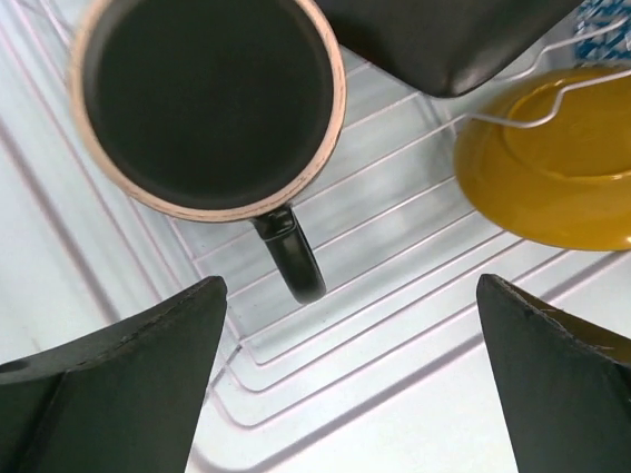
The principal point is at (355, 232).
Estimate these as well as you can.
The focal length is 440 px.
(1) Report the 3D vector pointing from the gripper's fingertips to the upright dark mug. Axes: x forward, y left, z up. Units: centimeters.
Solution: (2.0, 5.6, 7.6)
